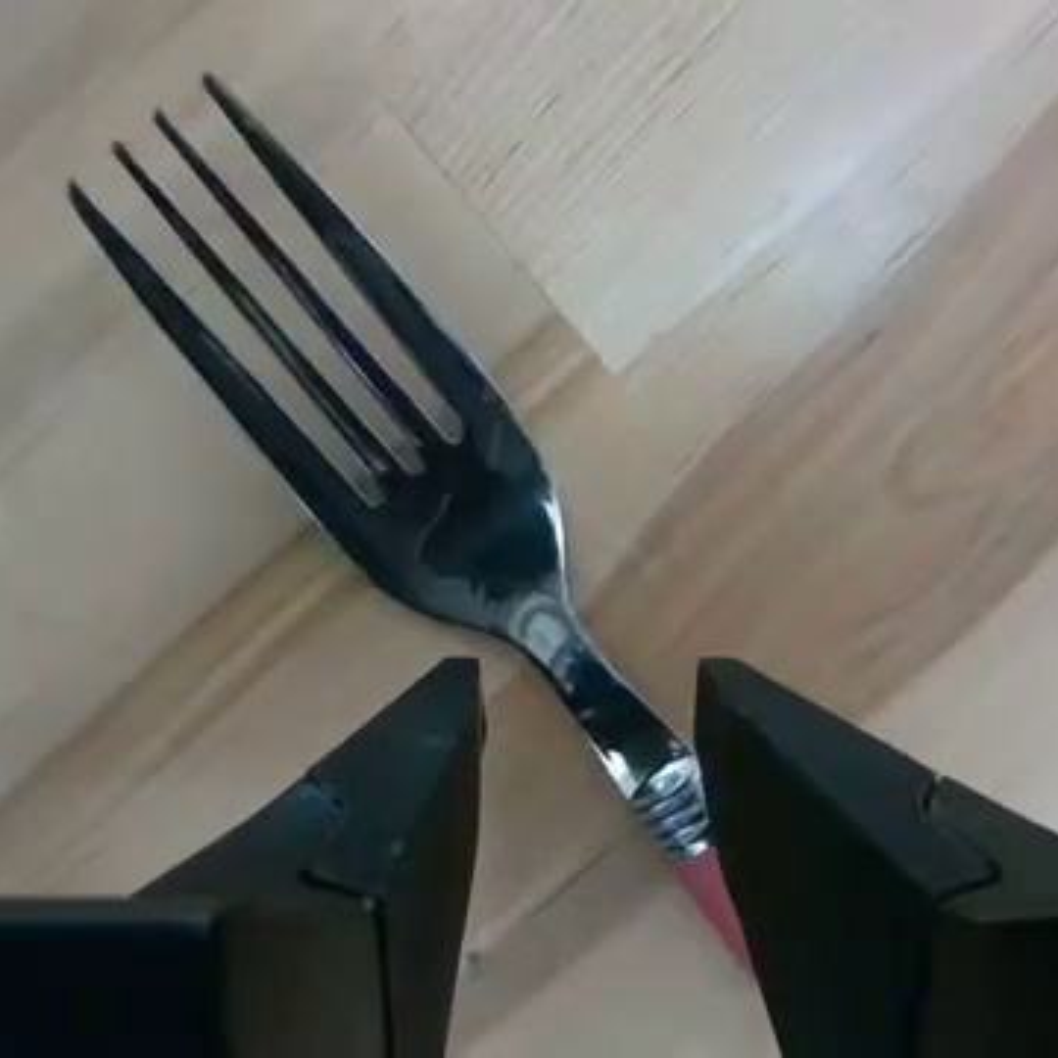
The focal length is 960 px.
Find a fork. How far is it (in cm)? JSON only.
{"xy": [454, 542], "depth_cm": 11.8}
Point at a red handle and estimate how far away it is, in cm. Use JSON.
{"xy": [700, 891], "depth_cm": 12.7}
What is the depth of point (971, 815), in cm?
6.9
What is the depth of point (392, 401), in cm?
11.6
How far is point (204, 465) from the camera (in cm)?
11.6
